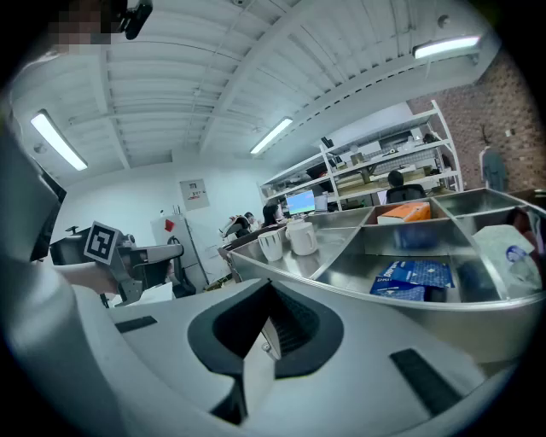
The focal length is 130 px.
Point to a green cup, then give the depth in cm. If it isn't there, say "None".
None

Which is at a greater distance from the camera, the surface at 157,189 or the mugs at 304,240? If it isn't there, say "None".
the surface at 157,189

